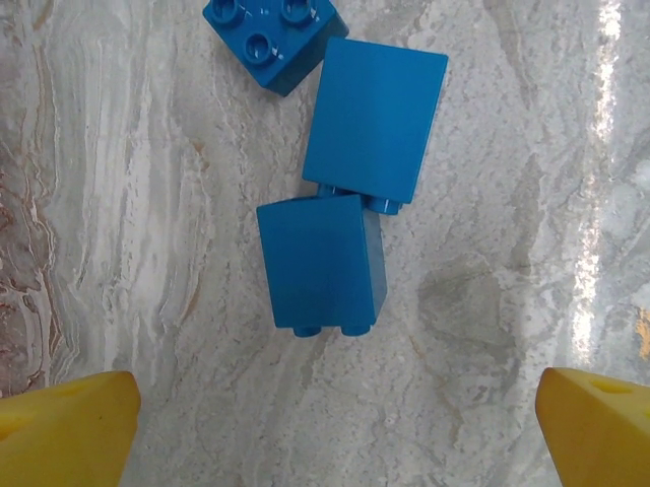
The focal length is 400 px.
vertically in the picture, does the studded blue brick at pixel [378, 96] go down or up to reach the blue lego at pixel [321, 242]? down
How should the gripper move sideways to get away from the studded blue brick at pixel [378, 96]: to the left or to the right? left
So if the arm pushes the gripper 5.9 centimeters forward, do the fingertips end up past the blue lego at pixel [321, 242] or not? Yes.
